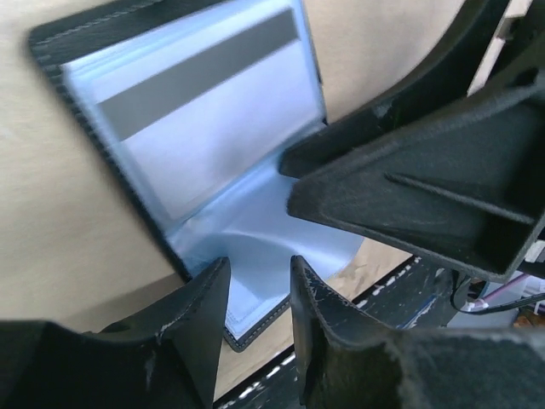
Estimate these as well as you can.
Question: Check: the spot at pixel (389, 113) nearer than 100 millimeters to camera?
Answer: no

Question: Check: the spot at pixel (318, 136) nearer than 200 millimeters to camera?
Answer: yes

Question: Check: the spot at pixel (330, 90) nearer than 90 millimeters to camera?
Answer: no

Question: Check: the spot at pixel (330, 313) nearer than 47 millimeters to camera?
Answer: no

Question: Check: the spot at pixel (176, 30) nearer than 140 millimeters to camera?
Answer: yes

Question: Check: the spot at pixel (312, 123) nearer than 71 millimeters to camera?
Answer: no

